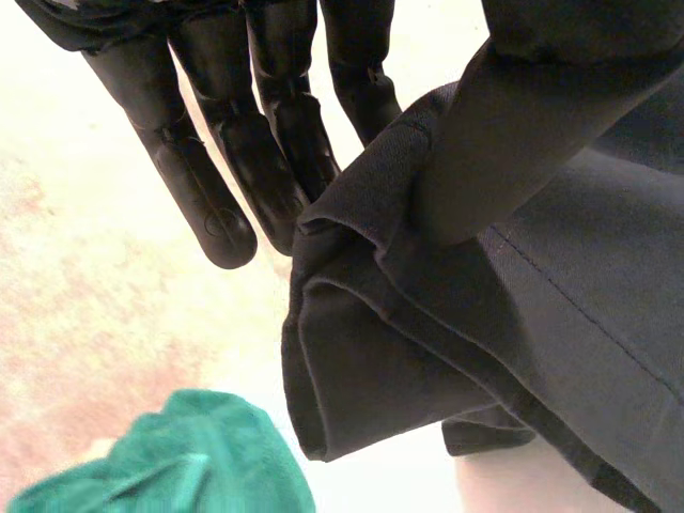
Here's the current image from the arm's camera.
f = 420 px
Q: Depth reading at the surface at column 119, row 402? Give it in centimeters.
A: 68.1 centimeters
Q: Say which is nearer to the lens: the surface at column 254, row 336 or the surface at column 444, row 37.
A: the surface at column 254, row 336
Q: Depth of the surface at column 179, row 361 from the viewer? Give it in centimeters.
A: 71.7 centimeters
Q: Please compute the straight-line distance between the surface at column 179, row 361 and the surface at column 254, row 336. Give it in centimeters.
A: 13.6 centimeters
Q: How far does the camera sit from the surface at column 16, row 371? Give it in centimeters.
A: 61.8 centimeters
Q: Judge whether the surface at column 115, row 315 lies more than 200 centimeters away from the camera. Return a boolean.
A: false
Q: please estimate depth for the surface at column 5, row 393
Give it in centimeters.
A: 61.4 centimeters
